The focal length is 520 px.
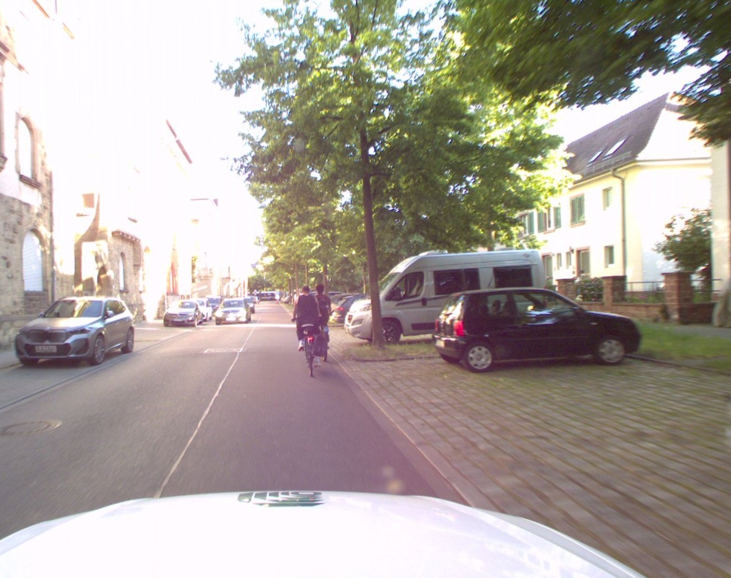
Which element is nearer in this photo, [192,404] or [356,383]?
[192,404]

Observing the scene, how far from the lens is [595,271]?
28247mm

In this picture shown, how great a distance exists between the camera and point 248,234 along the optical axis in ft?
157

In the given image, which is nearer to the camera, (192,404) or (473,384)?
(192,404)

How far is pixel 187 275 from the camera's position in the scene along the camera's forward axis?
152 feet

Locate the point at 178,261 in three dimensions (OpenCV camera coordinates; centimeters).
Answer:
(-1621, -229, 4233)

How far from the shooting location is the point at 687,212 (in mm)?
21681

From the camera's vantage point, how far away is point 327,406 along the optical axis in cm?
699

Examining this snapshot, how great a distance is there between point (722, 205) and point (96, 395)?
722 inches

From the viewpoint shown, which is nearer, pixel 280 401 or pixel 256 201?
pixel 280 401

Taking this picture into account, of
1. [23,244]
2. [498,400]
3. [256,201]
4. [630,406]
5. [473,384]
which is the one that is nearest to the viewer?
[630,406]

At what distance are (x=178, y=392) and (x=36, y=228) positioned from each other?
1229cm

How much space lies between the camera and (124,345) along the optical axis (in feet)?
44.9

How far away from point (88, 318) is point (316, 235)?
1310 cm

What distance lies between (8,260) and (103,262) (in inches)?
347

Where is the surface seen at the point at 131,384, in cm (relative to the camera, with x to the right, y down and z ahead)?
(-416, 167, 855)

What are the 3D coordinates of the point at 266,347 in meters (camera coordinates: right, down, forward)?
(-2.89, 1.64, 14.42)

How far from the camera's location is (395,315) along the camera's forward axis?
14587 millimetres

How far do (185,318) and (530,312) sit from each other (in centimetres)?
2022

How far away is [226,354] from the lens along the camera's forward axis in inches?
496

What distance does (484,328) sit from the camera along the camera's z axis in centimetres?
967

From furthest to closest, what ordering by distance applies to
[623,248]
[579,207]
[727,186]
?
[579,207], [623,248], [727,186]

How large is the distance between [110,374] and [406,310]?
25.6ft
